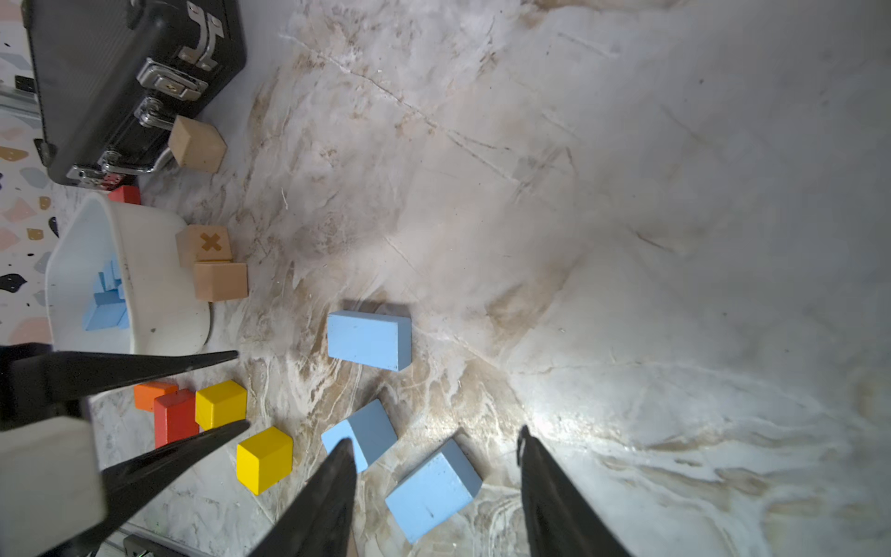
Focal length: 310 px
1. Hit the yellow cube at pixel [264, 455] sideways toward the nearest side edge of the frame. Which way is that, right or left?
Left.
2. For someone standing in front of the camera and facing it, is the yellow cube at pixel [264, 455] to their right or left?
Right.
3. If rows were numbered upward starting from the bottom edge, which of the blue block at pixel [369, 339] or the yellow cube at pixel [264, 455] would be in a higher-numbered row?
The blue block.
